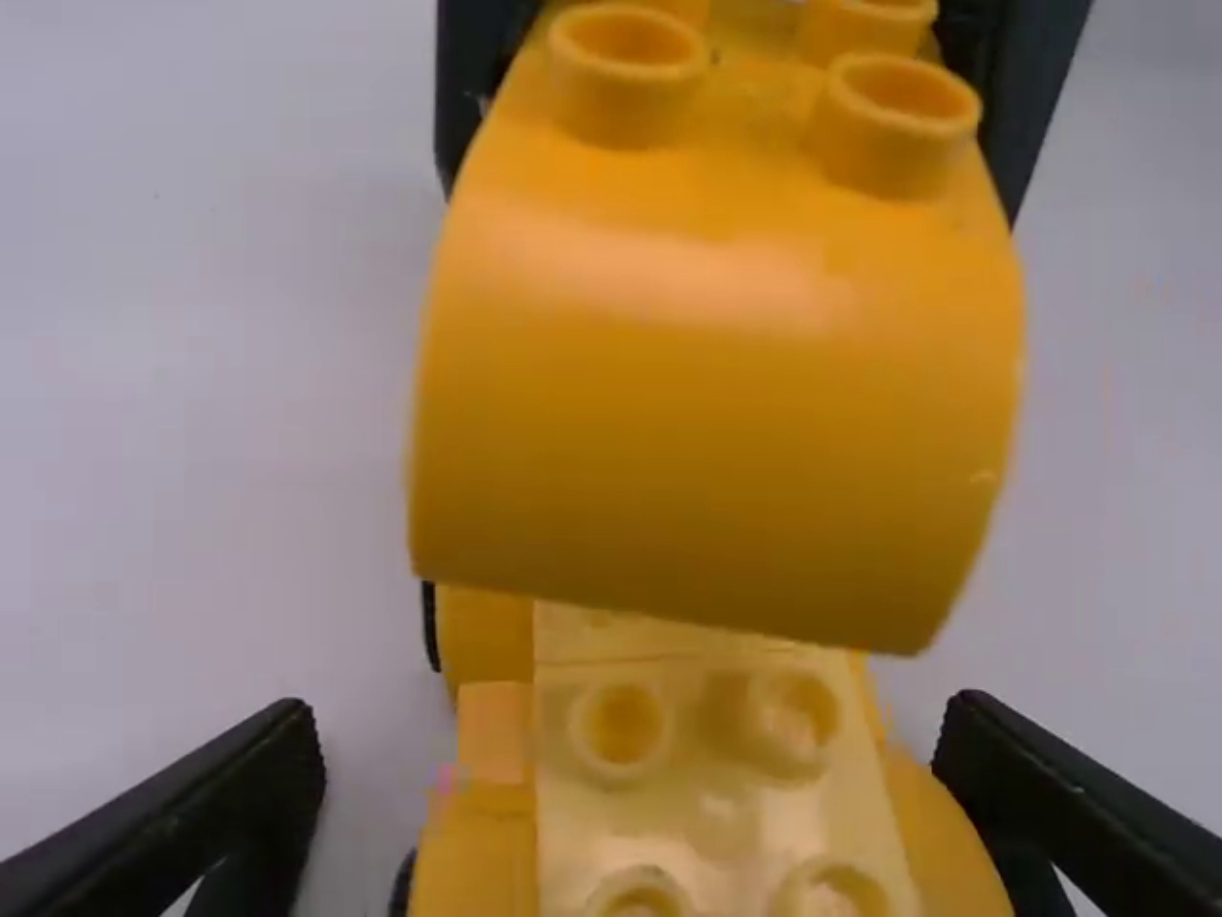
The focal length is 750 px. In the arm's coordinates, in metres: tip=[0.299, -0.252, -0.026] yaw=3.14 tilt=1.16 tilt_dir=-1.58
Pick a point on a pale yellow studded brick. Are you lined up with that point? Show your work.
Pale yellow studded brick: pixel (715, 822)
Spot straight below the gripper: (631, 736)
Gap right in the image ≈ 0.006 m
Gap up in the image ≈ -0.018 m
Image right, in the arm's axes = (cos(yaw), sin(yaw)) = (cos(3.14), sin(3.14)) = (-1.000, 0.002)
Image up, in the arm's axes = (-sin(yaw), cos(yaw)) = (-0.002, -1.000)
Move = gap right · image right + gap up · image up = 0.006 · (-1.000, 0.002) + (-0.018) · (-0.002, -1.000) = (-0.006, 0.018) m
Goal = tip + move = (0.299, -0.252) + (-0.006, 0.018) = (0.293, -0.234) m
Length of the move = √((-0.006)² + 0.018²) = 0.019 m
Lined up (within 0.02 m)? 0.019 < 0.02, so yes
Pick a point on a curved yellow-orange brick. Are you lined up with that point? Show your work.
Curved yellow-orange brick: pixel (707, 421)
Spot straight below the gripper: (631, 736)
Gap right in the image ≈ 0.003 m
Gap up in the image ≈ -0.008 m, after correcting for the viewing angle (in raw pixels, the point is above the landing spot)
Image right, in the arm's axes = (cos(yaw), sin(yaw)) = (cos(3.14), sin(3.14)) = (-1.000, 0.002)
Image up, in the arm's axes = (-sin(yaw), cos(yaw)) = (-0.002, -1.000)
Move = gap right · image right + gap up · image up = 0.003 · (-1.000, 0.002) + (-0.008) · (-0.002, -1.000) = (-0.003, 0.008) m
Goal = tip + move = (0.299, -0.252) + (-0.003, 0.008) = (0.296, -0.244) m
Length of the move = √((-0.003)² + 0.008²) = 0.009 m
Lined up (within 0.02 m)? 0.009 < 0.02, so yes
